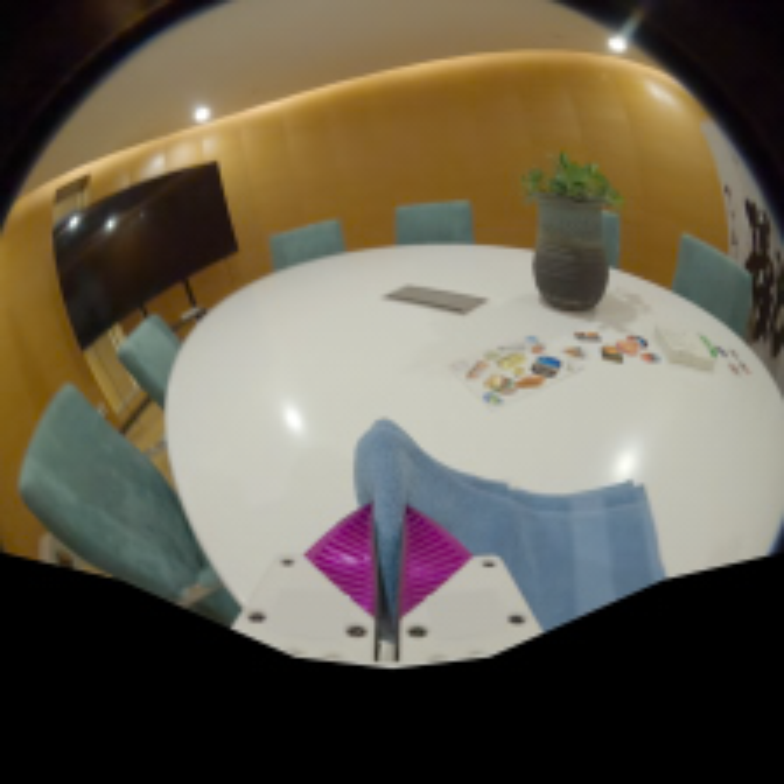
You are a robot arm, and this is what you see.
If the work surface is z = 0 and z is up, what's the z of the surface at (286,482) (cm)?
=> Around 0.0 cm.
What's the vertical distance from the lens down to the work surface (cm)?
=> Around 29.5 cm.
